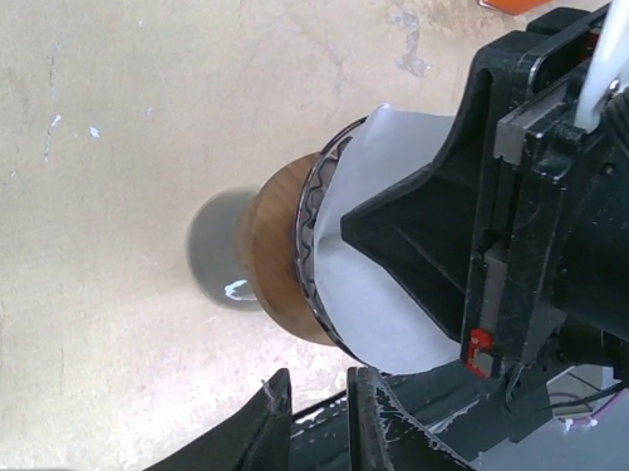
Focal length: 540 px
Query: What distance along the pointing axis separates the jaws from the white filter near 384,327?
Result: Looks like 1.7 inches.
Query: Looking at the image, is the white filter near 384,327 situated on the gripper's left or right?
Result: The white filter near 384,327? right.
